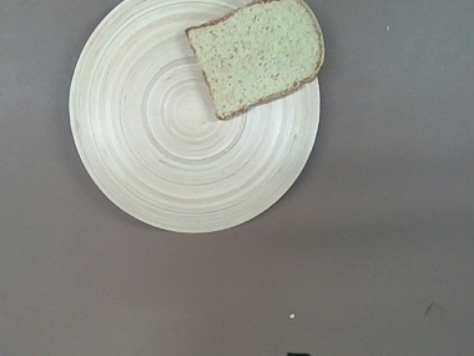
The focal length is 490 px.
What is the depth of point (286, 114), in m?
0.591
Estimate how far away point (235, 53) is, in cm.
56.9
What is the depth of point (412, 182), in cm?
63.4
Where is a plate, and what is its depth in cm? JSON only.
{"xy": [187, 171], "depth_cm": 62.7}
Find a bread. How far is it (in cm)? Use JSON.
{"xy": [262, 50], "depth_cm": 56.0}
